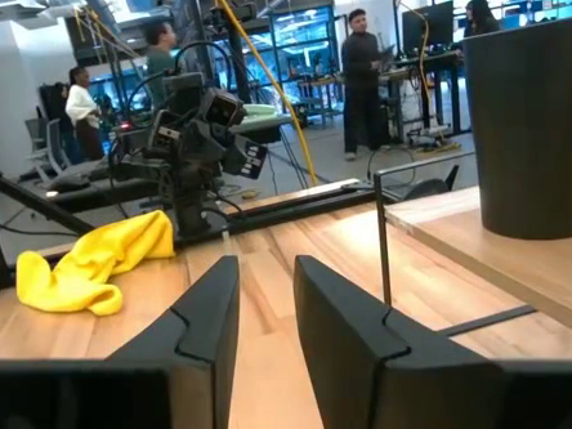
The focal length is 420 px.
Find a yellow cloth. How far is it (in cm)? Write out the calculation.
Location: (71, 287)
Edge pixels: (20, 298), (173, 248)
Apparent size = √((173 - 20)² + (298 - 248)²) = 161 px
Actual size ≈ 25.4 cm
Distance = focal length × actual size / apparent size = 420 × 25.4 / 161 = 66.3 cm
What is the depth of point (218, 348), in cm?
6.5
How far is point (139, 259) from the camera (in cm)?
72.0
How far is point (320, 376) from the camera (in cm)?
8.8
